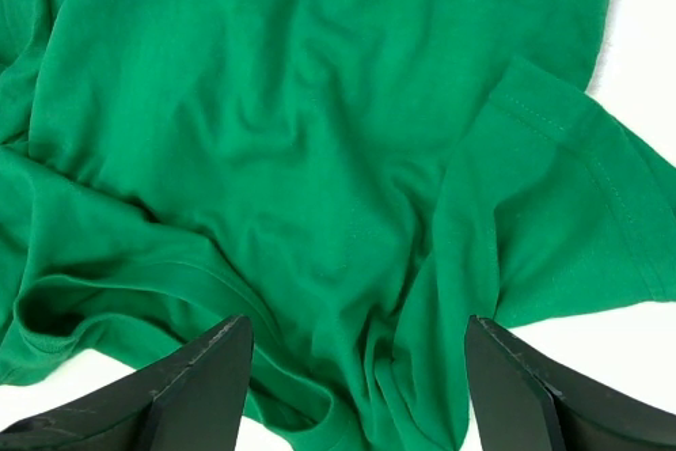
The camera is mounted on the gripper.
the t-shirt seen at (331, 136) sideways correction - Left 1.2 cm
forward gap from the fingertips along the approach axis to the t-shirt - 12.3 cm
